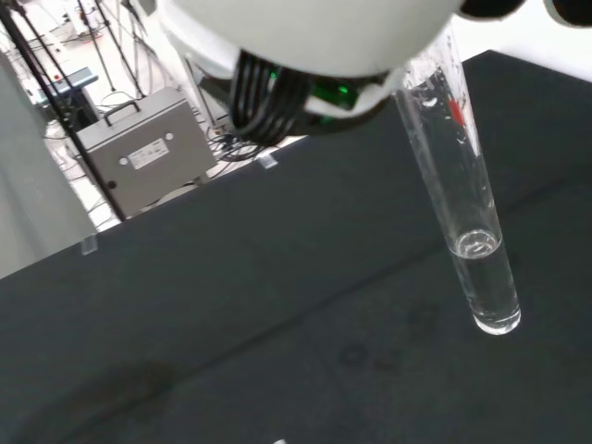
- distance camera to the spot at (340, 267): 59.4 cm
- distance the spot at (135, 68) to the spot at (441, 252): 323.9 cm
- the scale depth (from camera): Scale not visible
